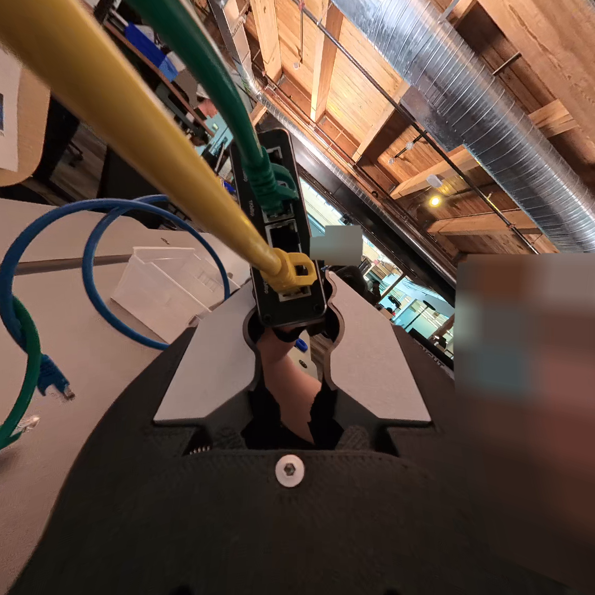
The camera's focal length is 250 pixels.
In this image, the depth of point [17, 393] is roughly 0.24 meters.
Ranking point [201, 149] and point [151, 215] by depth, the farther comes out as point [201, 149].
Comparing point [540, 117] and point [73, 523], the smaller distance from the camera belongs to point [73, 523].
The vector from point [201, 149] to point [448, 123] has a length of 3.80 meters.
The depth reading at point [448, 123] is 2.20 meters.
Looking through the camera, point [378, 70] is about 3.52 meters away.
